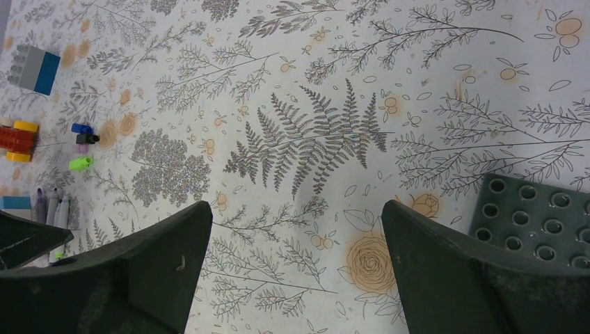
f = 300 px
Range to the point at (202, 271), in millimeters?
I'd estimate 293mm.

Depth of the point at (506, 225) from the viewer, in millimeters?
It's about 185mm away.

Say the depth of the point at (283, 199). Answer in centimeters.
It's 26.5cm away.

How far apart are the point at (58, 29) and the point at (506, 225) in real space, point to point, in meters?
Somewhere around 0.657m.

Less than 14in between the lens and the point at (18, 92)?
no

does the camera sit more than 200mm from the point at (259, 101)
yes

